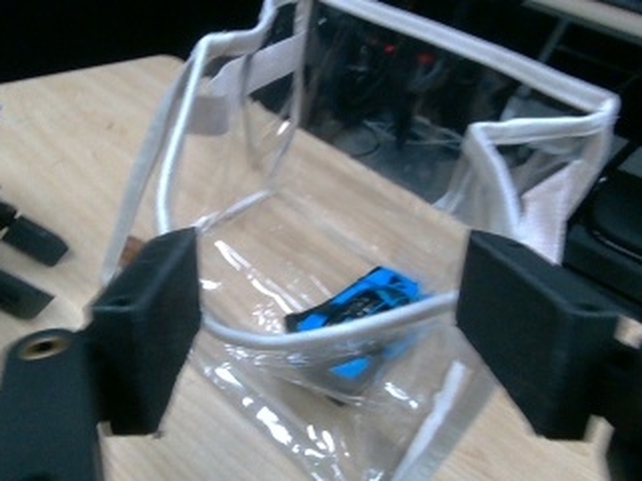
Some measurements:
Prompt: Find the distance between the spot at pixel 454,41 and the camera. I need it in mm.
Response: 290 mm

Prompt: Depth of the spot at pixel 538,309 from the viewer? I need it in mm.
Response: 78 mm

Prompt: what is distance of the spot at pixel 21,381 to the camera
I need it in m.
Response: 0.056 m

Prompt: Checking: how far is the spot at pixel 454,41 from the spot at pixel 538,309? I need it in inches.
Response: 10.2 in

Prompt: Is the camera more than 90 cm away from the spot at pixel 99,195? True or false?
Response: false

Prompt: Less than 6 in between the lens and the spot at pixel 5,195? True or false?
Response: false

